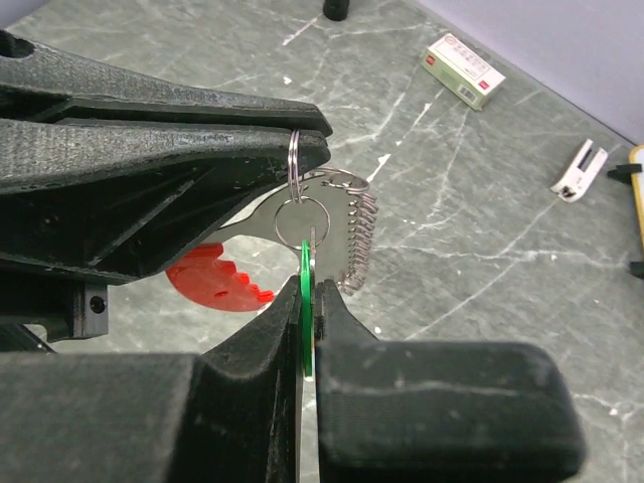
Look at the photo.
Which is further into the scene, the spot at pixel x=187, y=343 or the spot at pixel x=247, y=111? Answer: Depth comparison of the spot at pixel x=187, y=343 and the spot at pixel x=247, y=111: the farther is the spot at pixel x=187, y=343.
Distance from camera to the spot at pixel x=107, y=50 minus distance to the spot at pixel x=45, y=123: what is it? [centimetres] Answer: Behind the spot at pixel x=45, y=123, at a greater camera distance, sits the spot at pixel x=107, y=50, by 44 cm.
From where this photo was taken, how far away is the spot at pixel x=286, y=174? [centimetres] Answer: Relative to the camera, the spot at pixel x=286, y=174 sits at a depth of 12 cm.
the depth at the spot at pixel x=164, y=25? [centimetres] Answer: The range from the camera to the spot at pixel x=164, y=25 is 56 cm.
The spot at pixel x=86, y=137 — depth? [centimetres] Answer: The z-distance from the camera to the spot at pixel x=86, y=137 is 9 cm.
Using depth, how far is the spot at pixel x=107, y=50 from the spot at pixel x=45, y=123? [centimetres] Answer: The distance separating the spot at pixel x=107, y=50 and the spot at pixel x=45, y=123 is roughly 55 cm.
